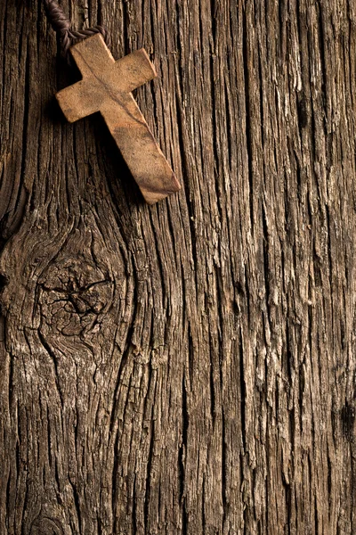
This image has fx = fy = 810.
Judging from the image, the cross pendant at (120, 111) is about 44mm long.
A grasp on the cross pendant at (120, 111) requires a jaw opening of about 24mm.
